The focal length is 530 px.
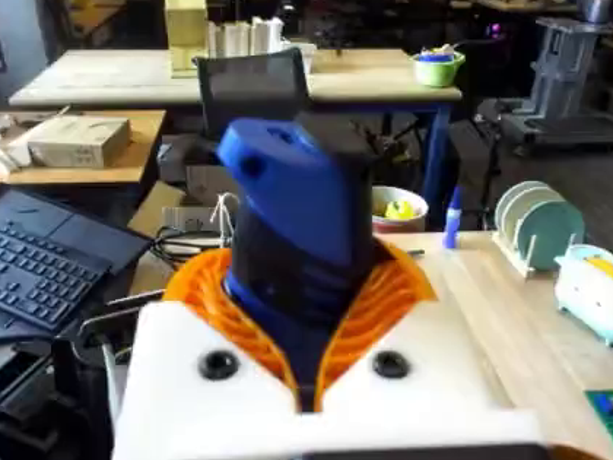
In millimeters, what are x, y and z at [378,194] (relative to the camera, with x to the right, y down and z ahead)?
(157, -77, 1163)

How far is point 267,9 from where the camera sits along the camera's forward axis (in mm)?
3889

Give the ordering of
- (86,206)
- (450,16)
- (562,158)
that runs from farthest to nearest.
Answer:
(450,16), (562,158), (86,206)

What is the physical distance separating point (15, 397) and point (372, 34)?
13.836ft

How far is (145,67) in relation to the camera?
2.469 metres

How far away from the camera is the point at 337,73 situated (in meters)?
2.509

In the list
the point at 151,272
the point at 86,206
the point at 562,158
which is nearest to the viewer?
the point at 151,272

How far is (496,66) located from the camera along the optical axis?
4.088 meters

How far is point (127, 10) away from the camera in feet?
13.162

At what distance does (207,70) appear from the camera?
6.753ft

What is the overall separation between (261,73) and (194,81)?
366mm

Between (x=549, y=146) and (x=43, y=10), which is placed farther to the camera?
(x=549, y=146)

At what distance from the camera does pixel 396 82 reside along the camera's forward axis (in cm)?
243.0

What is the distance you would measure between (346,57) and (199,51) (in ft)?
2.713

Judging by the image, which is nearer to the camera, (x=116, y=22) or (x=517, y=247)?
(x=517, y=247)

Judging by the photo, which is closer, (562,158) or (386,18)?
(562,158)

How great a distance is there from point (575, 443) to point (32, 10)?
276.5 centimetres

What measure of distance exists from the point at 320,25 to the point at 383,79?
1.804 metres

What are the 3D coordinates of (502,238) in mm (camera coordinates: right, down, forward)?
(356, 16, 978)

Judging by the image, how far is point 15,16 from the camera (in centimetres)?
246.0

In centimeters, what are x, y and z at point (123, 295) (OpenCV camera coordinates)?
(-28.8, 10.3, 84.0)

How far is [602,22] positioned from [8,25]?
354.1 centimetres

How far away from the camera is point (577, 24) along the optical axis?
3.570 m
